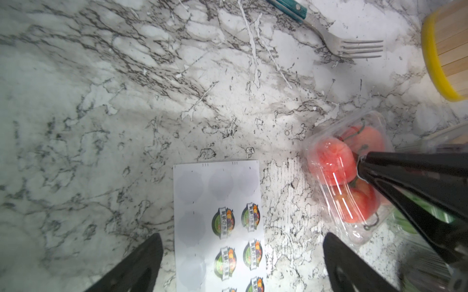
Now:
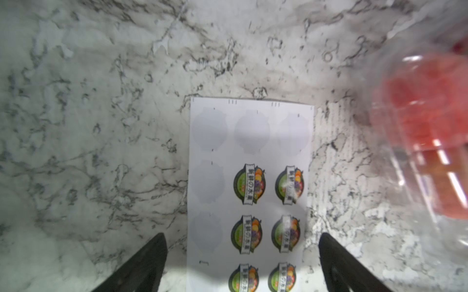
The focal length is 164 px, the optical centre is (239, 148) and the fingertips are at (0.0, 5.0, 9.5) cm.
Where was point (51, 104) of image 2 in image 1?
[87, 149]
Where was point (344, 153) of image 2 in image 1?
[298, 190]
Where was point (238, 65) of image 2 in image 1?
[237, 132]
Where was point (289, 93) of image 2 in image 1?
[267, 152]
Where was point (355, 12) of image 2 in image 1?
[299, 110]
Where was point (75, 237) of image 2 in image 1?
[84, 274]
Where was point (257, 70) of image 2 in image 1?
[248, 136]
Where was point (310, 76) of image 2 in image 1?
[278, 142]
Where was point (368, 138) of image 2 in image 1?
[309, 180]
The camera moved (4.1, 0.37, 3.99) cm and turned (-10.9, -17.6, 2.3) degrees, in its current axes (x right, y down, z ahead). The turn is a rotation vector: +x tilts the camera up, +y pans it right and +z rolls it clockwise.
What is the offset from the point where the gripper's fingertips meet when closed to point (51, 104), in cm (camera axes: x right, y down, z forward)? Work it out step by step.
Same point in image 1: (87, 149)
Lens distortion: small
Corrected for the turn = (87, 149) rotated by (10.9, 17.6, -2.3) degrees = (160, 124)
Disparity in x = 160 - 51 = 109 px
Pixels from centre = 160 - 239 = -79 px
Depth = (focal length * move right - pixels from centre * move ahead) / disparity = (164 * 4.1 - (-79) * 3.99) / 109 = (672.4 - (-315.21)) / 109 = 987.61 / 109 = 9.1 cm
Right of the camera = (x - centre x) * depth / focal length = (51 - 239) * 9.1 / 164 = -10.4 cm
Down from the camera = (y - centre y) * depth / focal length = (104 - 148) * 9.1 / 164 = -2.4 cm
Offset = (right, down, depth) - fingertips = (-10.4, -2.4, 9.1) - (0.0, 5.0, 9.5) = (-10.4, -7.4, -0.4) cm
Between the fingers? no
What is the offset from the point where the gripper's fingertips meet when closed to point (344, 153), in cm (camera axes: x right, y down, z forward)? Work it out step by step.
Same point in image 1: (298, 190)
Lens distortion: small, but non-square pixels can throw off triangulation
Depth ~ 10.1 cm
Right of the camera = (x - centre x) * depth / focal length = (344 - 239) * 10.1 / 164 = 6.5 cm
Down from the camera = (y - centre y) * depth / focal length = (153 - 148) * 10.1 / 164 = 0.3 cm
Offset = (right, down, depth) - fingertips = (6.5, 0.3, 10.1) - (0.0, 5.0, 9.5) = (6.5, -4.7, 0.6) cm
Between the fingers? no
